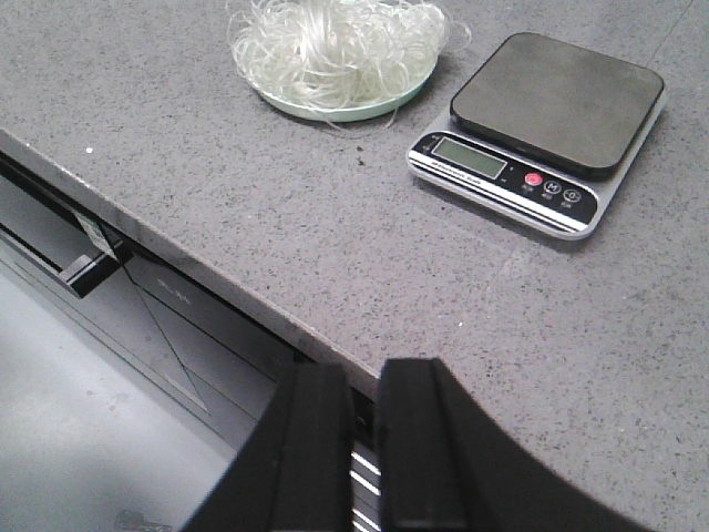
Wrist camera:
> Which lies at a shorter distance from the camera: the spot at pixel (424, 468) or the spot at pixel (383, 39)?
The spot at pixel (424, 468) is nearer.
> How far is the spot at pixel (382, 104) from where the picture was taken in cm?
Roughly 46.2 centimetres.
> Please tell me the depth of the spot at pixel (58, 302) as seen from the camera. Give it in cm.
134.0 centimetres.
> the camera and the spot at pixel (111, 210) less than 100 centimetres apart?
Yes.
